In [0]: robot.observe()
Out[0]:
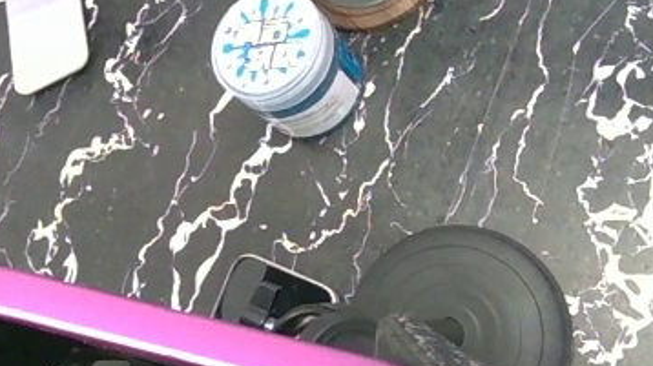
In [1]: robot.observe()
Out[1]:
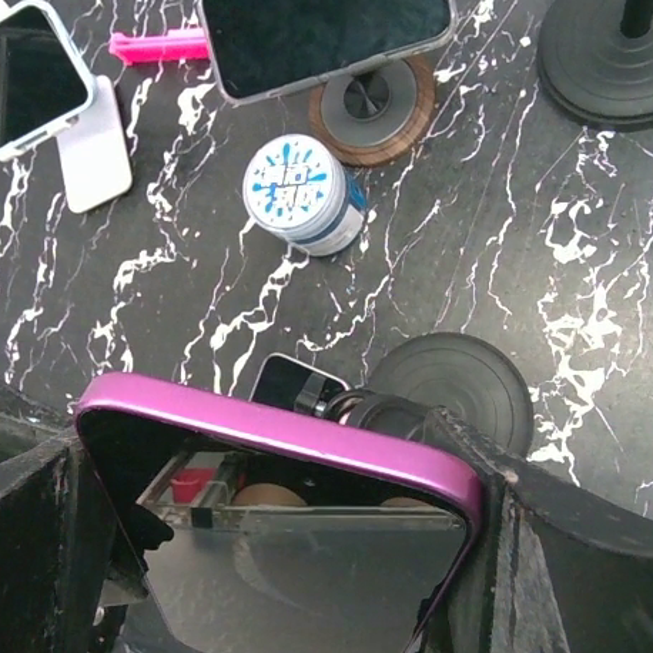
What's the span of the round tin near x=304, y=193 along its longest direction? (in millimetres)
Measured end to end, the round tin near x=304, y=193 is approximately 86 mm.
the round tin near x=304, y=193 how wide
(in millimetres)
The physical width of the round tin near x=304, y=193 comes out to 61 mm.
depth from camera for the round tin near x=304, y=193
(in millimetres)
Along the camera's viewing axis, the round tin near x=304, y=193 is 385 mm out.
